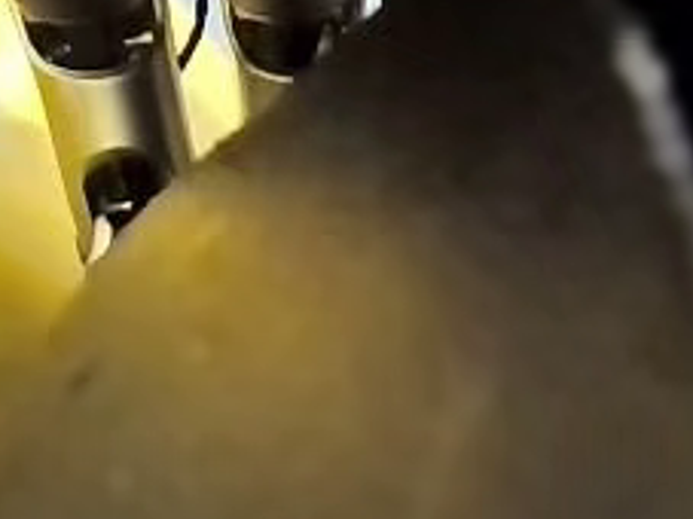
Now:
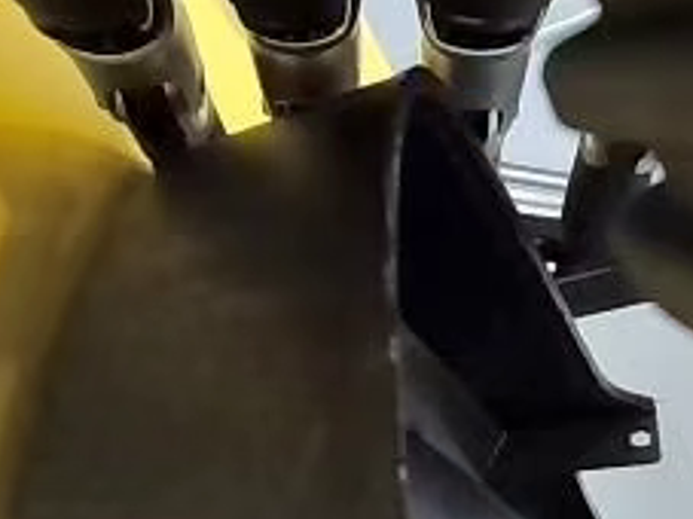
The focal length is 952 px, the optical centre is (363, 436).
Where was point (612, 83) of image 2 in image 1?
on the gripper
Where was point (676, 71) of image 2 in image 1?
on the gripper
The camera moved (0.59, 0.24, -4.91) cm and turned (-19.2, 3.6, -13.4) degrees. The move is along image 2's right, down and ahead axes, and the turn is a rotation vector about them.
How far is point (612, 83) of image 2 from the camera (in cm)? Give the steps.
Match in image 1: it moves with the camera, so can't triangulate
Depth: about 6.2 cm
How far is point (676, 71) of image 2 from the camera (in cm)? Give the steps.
Match in image 1: it moves with the camera, so can't triangulate
Depth: about 5.5 cm
